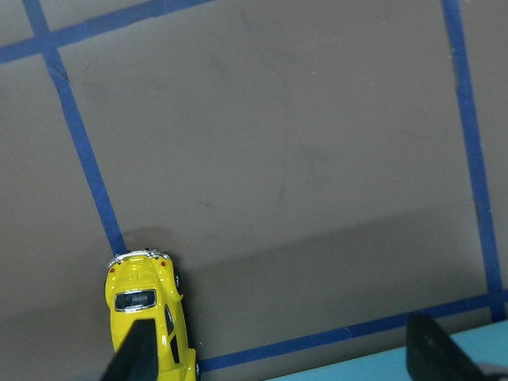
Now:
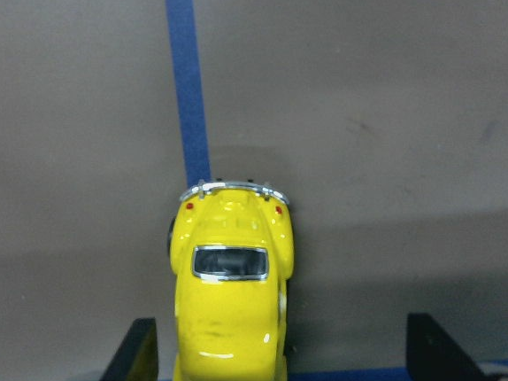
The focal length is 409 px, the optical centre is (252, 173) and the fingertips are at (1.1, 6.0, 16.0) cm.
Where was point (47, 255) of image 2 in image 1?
[38, 311]
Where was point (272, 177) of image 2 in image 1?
[161, 243]
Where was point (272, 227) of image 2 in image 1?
[159, 275]
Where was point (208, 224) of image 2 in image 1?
[122, 280]
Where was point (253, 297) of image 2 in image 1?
[150, 318]
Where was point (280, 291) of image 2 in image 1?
[169, 311]
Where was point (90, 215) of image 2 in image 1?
[58, 284]
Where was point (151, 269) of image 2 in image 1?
[98, 311]
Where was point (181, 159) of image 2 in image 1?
[107, 242]
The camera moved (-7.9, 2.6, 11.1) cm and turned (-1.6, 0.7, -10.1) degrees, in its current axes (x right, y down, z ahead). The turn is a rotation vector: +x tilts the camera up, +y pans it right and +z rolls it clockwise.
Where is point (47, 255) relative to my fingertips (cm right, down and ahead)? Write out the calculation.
In image 1: (38, 311)
Lens distortion: small
Without the rotation = (38, 311) rotated by (1.6, -0.7, 10.1) degrees = (13, 259)
Shift in x = 13 − 47 = -34 px
Pixels from centre = 13 − 252 = -239 px
Depth = (focal length × move right − pixels from centre × move ahead) / shift = (409 × (-7.9) − (-239) × 11.1) / (-34) = (-3231.1 − (-2652.9)) / (-34) = -578.2 / (-34) = 17.0 cm
Right of the camera = (x − centre x) × depth / focal length = (47 − 252) × 17.0 / 409 = -8.5 cm
Down from the camera = (y − centre y) × depth / focal length = (255 − 173) × 17.0 / 409 = 3.4 cm
From the fingertips = (right, down, depth) − fingertips = (-8.5, 3.4, 17.0) − (1.1, 6.0, 16.0) = (-9.6, -2.6, 1.0) cm
Is that point where the fingertips would close? no
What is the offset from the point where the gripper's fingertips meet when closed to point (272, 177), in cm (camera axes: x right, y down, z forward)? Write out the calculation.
In image 1: (161, 243)
Lens distortion: small
Without the rotation = (161, 243) rotated by (1.6, -0.7, 10.1) degrees = (146, 214)
Shift in x = 146 − 272 = -126 px
Pixels from centre = 146 − 252 = -106 px
Depth = (focal length × move right − pixels from centre × move ahead) / shift = (409 × (-7.9) − (-106) × 11.1) / (-126) = (-3231.1 − (-1176.6)) / (-126) = -2054.5 / (-126) = 16.3 cm
Right of the camera = (x − centre x) × depth / focal length = (272 − 252) × 16.3 / 409 = 0.8 cm
Down from the camera = (y − centre y) × depth / focal length = (177 − 173) × 16.3 / 409 = 0.2 cm
From the fingertips = (right, down, depth) − fingertips = (0.8, 0.2, 16.3) − (1.1, 6.0, 16.0) = (-0.3, -5.8, 0.3) cm
Is that point where the fingertips would close? no
